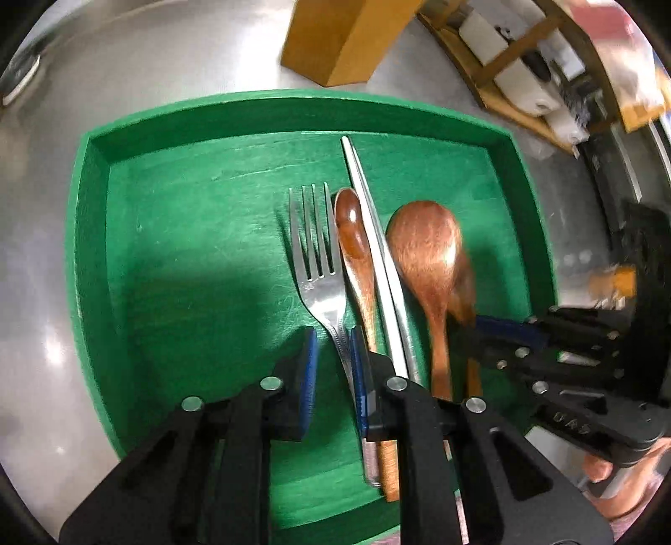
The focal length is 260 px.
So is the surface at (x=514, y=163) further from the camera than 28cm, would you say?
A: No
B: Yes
A: No
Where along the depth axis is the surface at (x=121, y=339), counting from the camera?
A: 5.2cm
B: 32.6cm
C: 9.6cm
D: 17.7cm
C: 9.6cm
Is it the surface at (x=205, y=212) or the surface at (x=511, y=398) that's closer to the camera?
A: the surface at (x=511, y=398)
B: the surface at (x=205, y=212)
B: the surface at (x=205, y=212)
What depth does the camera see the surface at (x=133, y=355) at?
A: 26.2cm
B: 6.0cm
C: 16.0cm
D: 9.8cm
D: 9.8cm
